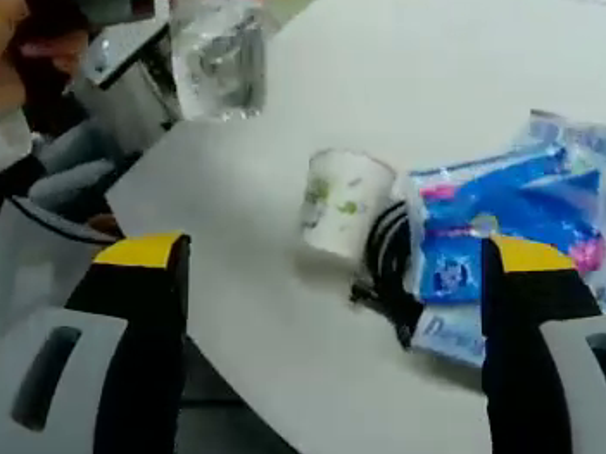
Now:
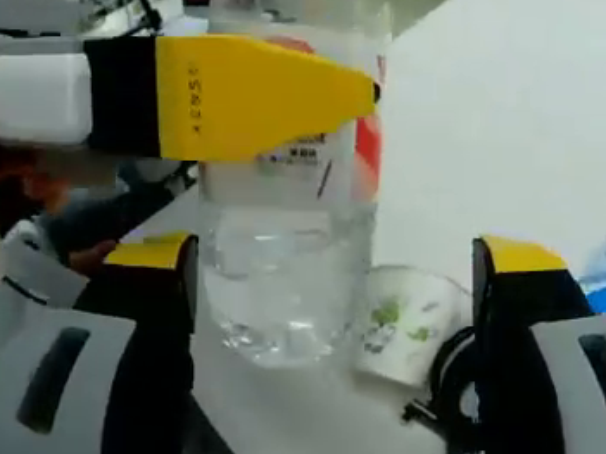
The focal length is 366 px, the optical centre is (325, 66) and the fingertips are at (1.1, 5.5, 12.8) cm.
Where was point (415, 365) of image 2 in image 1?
[347, 237]
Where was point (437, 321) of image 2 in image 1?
[364, 197]
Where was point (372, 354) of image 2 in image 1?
[308, 230]
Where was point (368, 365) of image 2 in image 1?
[305, 240]
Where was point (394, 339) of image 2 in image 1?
[326, 213]
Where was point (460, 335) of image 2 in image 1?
[392, 215]
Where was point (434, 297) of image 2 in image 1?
[357, 173]
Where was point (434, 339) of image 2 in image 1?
[363, 214]
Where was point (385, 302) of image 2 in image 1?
[316, 182]
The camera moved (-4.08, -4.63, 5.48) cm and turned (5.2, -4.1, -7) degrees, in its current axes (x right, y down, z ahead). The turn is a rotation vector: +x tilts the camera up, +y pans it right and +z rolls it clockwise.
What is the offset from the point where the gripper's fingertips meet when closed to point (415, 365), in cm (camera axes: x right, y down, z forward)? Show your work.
Same point in image 1: (347, 237)
Lens distortion: too large to triangulate
Depth by eye ≈ 17.0 cm
Right of the camera ≈ 5.7 cm
Down from the camera ≈ 19.1 cm
From the fingertips = (right, down, depth) − fingertips = (5.7, 19.1, 17.0) − (1.1, 5.5, 12.8) = (4.6, 13.6, 4.2) cm
Is that point where the fingertips would close? no
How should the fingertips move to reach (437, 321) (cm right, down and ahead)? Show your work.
Same point in image 1: (364, 197)
Lens distortion: too large to triangulate
Depth by eye ≈ 18.9 cm
Right of the camera ≈ 7.4 cm
Down from the camera ≈ 16.8 cm
From the fingertips = (right, down, depth) − fingertips = (7.4, 16.8, 18.9) − (1.1, 5.5, 12.8) = (6.3, 11.3, 6.1) cm
Is that point where the fingertips would close? no
